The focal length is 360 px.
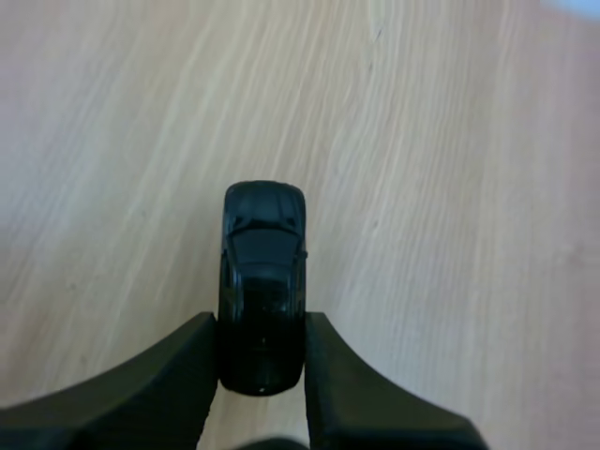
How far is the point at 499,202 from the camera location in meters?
0.189

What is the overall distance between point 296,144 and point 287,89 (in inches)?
1.19

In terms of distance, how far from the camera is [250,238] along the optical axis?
0.372 ft

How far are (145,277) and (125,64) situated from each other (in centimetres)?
10.1

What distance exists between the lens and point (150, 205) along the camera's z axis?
15.6 centimetres

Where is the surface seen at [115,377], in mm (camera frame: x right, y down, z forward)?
(-38, 30, 73)

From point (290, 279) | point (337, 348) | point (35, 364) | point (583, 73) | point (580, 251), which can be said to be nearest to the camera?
point (337, 348)

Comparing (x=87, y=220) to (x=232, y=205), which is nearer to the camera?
(x=232, y=205)

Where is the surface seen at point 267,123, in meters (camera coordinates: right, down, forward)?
(-0.017, -0.051, 0.175)

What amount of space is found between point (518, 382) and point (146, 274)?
0.175 m

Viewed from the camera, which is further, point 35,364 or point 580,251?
point 580,251

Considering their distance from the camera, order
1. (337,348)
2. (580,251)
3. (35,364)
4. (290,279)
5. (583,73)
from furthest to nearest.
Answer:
(583,73), (580,251), (35,364), (290,279), (337,348)

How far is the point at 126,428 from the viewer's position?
0.198 ft

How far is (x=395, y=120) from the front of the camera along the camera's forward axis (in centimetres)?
18.8

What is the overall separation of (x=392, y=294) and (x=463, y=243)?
4.7cm

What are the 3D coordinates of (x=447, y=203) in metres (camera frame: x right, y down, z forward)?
(0.073, -0.013, 0.183)

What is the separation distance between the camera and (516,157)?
0.198m

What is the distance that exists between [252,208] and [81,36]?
0.131 m

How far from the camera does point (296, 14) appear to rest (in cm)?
19.2

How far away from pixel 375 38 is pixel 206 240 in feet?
0.468

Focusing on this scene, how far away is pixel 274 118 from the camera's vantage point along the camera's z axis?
176 mm

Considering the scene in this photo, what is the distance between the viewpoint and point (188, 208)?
0.519 feet

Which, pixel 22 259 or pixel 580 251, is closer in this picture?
pixel 22 259
